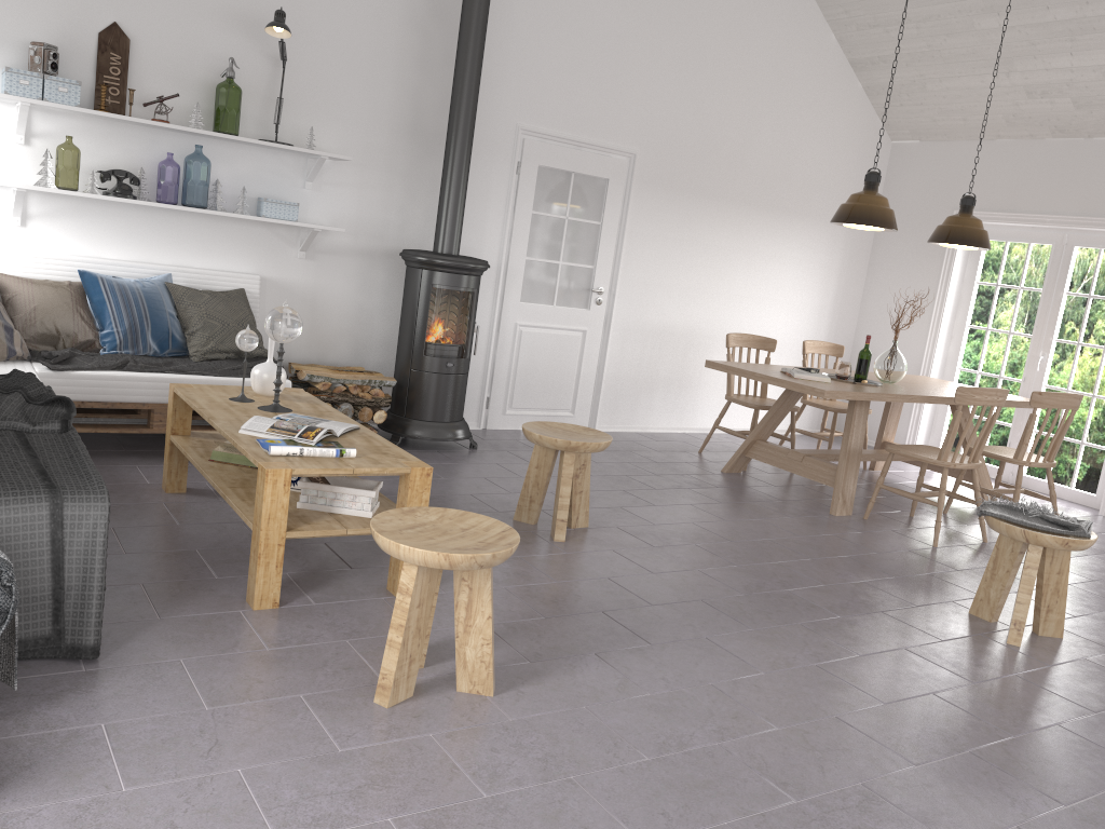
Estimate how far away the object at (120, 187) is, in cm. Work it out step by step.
Opposite edges: (93, 178), (140, 185)
Physical span ≈ 24.8 cm
Apparent span = sqrt((140 - 93)^2 + (185 - 178)^2) = 48 px
Focal length ≈ 960 px
Distance = focal length * physical span / apparent span = 960 * 24.8 / 48 = 496.0 cm
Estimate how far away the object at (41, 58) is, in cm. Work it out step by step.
Opposite edges: (43, 42), (43, 73)
Physical span ≈ 15.6 cm
Apparent span = 73 - 42 = 31 px
Distance = focal length * physical span / apparent span = 960 * 15.6 / 31 = 483.1 cm
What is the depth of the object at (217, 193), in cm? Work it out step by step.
Opposite edges: (218, 178), (215, 210)
Physical span ≈ 17.9 cm
Apparent span = sqrt((218 - 215)^2 + (210 - 178)^2) = 32 px
Distance = focal length * physical span / apparent span = 960 * 17.9 / 32 = 537.0 cm
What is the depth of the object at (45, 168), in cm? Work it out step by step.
Opposite edges: (46, 148), (44, 187)
Physical span ≈ 19.6 cm
Apparent span = sqrt((46 - 44)^2 + (187 - 148)^2) = 39 px
Distance = focal length * physical span / apparent span = 960 * 19.6 / 39 = 482.5 cm
